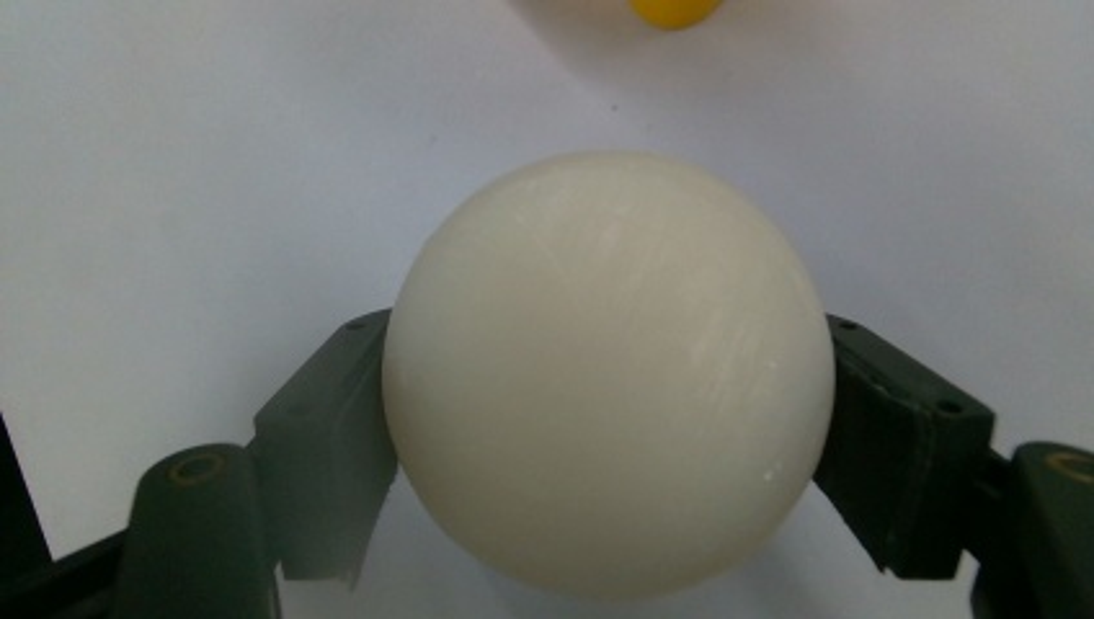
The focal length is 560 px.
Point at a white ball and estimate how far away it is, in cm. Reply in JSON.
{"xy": [610, 354], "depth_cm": 6.3}
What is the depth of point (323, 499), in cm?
6.5
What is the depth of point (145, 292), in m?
0.161
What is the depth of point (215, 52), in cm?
17.5
